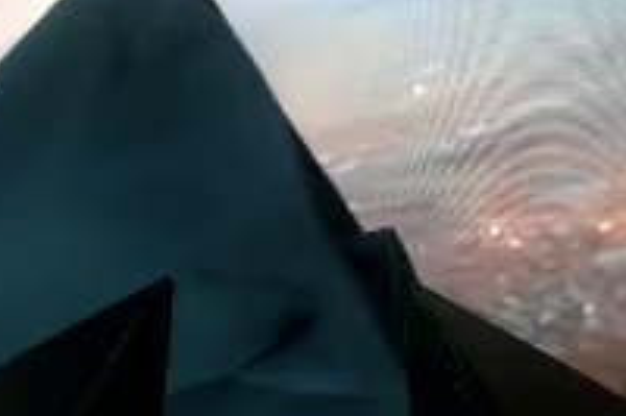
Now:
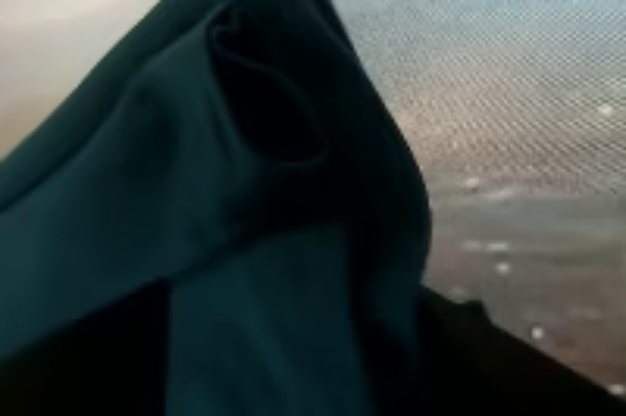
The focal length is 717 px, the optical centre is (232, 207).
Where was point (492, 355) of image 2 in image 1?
on the gripper
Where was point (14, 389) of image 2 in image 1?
on the gripper
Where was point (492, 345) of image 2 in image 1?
on the gripper
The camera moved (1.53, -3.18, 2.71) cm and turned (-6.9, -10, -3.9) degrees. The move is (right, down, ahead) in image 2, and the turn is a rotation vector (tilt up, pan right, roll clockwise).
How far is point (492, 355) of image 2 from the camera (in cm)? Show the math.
In image 1: it moves with the camera, so can't triangulate
Depth: about 11.9 cm
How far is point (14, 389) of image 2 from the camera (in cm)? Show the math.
In image 1: it moves with the camera, so can't triangulate
Depth: about 10.7 cm
